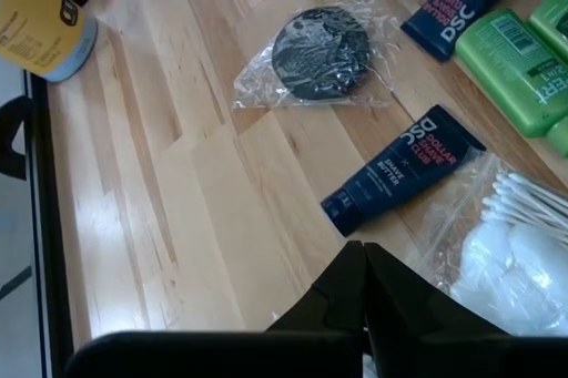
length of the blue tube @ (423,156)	0.10 meters
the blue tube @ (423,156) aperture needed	0.03 meters
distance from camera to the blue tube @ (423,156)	0.22 meters
